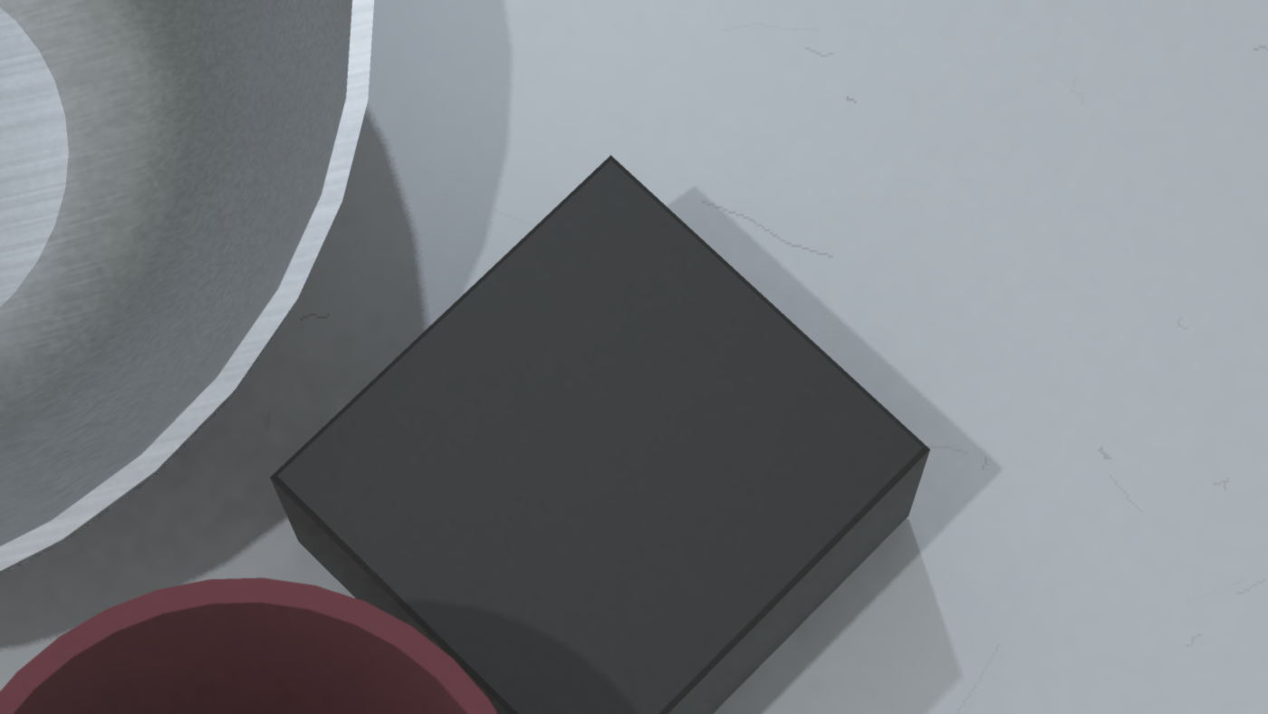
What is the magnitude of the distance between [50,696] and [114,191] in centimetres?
12.3

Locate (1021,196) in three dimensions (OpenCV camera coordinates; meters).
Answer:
(0.060, -0.025, 0.471)

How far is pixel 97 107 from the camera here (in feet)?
1.543

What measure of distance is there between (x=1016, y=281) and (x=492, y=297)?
0.089 meters

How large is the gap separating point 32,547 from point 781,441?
102mm

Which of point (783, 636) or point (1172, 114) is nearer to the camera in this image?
point (783, 636)

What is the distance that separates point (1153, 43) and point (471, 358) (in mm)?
128

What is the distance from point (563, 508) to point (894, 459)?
0.046 m

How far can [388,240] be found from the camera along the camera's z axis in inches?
18.46

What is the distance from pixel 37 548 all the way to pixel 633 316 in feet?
0.289

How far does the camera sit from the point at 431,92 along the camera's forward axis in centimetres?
47.6

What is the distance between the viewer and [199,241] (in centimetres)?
45.3

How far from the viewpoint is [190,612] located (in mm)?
361

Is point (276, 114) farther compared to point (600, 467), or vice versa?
point (276, 114)

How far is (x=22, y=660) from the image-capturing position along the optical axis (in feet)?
1.473

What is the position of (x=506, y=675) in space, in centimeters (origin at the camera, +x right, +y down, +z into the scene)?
(-1.7, 4.3, 40.9)

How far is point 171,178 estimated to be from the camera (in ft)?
1.516

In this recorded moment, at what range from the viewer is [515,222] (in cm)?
47.0

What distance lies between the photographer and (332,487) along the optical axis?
0.417 m

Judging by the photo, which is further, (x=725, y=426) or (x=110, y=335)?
(x=110, y=335)

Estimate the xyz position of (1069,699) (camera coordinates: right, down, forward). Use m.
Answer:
(0.064, 0.050, 0.447)
